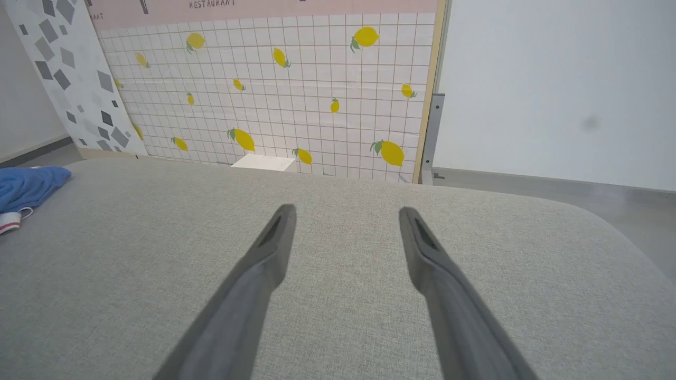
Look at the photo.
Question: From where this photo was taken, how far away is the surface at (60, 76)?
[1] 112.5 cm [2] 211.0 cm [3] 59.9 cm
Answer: 1

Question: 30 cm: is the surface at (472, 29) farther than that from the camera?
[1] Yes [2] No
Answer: 1

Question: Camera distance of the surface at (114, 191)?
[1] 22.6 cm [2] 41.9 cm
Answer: 2

